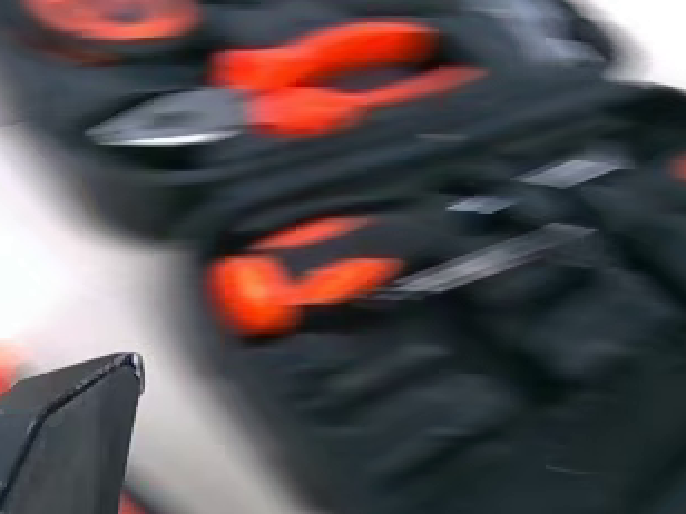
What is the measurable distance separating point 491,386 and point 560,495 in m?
0.033

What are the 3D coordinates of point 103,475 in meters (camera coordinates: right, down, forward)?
(-0.025, 0.023, 0.090)

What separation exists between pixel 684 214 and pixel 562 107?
2.12 inches

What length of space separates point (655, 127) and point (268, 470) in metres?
0.198

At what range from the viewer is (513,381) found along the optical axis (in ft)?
0.756

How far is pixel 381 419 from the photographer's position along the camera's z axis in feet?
0.653

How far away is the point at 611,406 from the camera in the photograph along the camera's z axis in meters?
0.231

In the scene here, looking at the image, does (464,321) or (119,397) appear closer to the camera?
(119,397)

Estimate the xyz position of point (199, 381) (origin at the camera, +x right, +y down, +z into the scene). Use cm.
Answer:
(-3.5, 3.1, 21.6)

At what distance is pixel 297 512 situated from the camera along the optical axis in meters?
0.196

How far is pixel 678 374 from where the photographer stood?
245 mm

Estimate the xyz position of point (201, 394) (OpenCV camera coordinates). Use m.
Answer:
(-0.035, 0.034, 0.214)

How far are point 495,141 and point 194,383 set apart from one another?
0.411 feet

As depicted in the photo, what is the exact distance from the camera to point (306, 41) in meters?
0.306

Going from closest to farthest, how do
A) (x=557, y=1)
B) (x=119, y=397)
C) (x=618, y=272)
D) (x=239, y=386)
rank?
(x=119, y=397)
(x=239, y=386)
(x=618, y=272)
(x=557, y=1)

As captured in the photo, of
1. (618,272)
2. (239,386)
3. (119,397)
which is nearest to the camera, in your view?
(119,397)

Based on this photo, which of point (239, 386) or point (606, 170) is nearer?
point (239, 386)

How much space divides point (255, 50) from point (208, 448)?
149 mm

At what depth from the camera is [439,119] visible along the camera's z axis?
27.9cm

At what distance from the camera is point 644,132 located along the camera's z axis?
1.026ft

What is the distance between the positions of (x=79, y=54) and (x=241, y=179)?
0.069 m

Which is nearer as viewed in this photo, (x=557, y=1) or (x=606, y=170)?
(x=606, y=170)

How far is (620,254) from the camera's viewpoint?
0.875 feet
